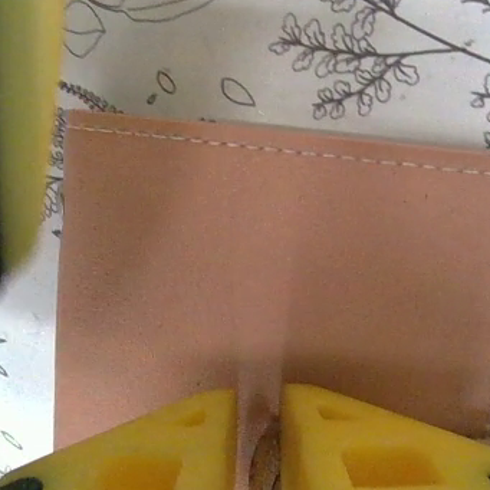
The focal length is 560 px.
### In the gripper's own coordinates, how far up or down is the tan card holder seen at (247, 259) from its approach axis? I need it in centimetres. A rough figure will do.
up: 2

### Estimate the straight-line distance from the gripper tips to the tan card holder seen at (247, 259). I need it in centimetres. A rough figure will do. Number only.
3

